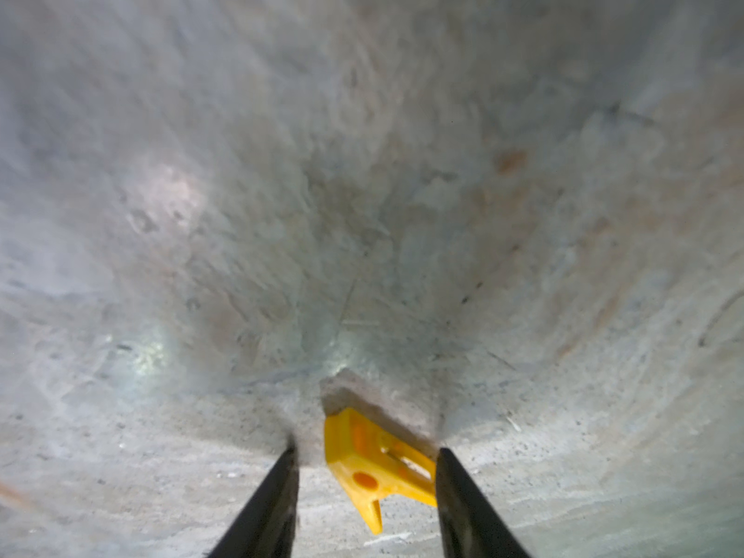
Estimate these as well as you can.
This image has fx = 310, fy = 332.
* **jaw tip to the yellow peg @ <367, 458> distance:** 1.6 cm
